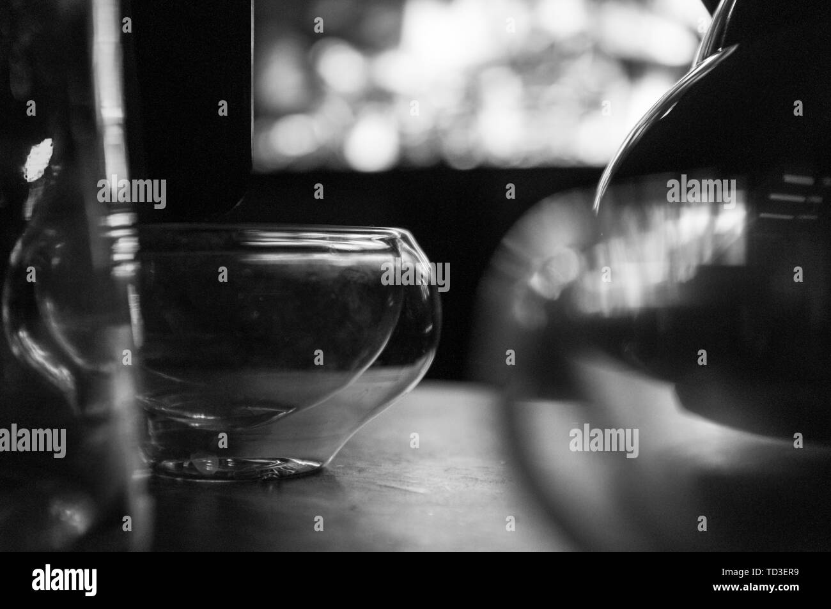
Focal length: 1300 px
camera range to point x=641, y=284 (mm)	242
3D dist point x=251, y=447 to the cup base at x=233, y=468 (mm)	6
the cup base observed depth (mm)	261
